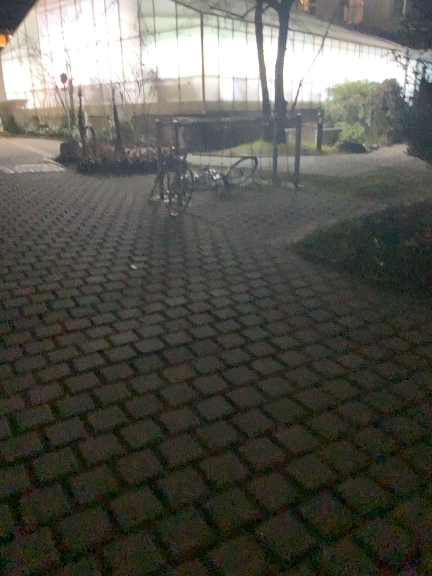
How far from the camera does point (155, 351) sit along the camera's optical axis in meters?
3.04

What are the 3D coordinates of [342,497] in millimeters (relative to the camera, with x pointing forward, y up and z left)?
(1896, -849, -500)

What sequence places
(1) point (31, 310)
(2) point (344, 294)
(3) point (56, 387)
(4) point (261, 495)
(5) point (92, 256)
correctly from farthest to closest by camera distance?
1. (5) point (92, 256)
2. (2) point (344, 294)
3. (1) point (31, 310)
4. (3) point (56, 387)
5. (4) point (261, 495)

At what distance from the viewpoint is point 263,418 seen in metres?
2.38

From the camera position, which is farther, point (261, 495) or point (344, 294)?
point (344, 294)

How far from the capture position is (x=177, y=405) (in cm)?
249

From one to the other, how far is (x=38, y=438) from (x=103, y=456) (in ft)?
1.16

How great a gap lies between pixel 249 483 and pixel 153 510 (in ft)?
1.32

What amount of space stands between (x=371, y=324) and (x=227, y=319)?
1032 mm

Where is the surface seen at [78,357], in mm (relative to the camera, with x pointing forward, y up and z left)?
(2951, -466, 836)

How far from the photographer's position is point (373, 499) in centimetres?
189

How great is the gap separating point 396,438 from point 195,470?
3.13ft

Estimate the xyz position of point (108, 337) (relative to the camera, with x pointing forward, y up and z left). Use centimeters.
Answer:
(321, -37, 72)

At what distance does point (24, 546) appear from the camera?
166 centimetres

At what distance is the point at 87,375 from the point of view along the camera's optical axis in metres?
2.74

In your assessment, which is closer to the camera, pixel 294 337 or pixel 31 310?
pixel 294 337

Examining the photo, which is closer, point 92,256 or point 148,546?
point 148,546

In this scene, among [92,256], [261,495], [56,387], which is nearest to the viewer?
[261,495]

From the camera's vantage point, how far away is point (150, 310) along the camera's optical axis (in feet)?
11.9

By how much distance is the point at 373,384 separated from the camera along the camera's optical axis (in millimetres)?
2689

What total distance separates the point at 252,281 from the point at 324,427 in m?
2.06

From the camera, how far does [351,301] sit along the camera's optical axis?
12.6ft

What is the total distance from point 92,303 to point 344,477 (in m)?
2.39
